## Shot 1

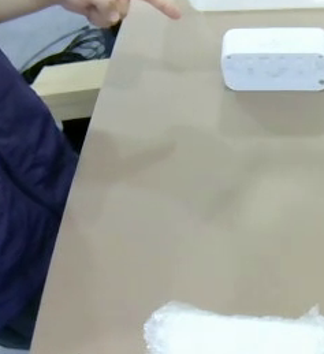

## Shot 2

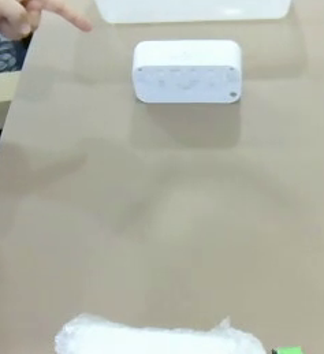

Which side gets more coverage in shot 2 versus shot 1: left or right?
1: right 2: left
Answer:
1: right
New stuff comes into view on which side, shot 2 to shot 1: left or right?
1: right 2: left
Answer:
2: left
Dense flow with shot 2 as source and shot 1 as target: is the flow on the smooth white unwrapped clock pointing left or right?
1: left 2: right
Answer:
2: right
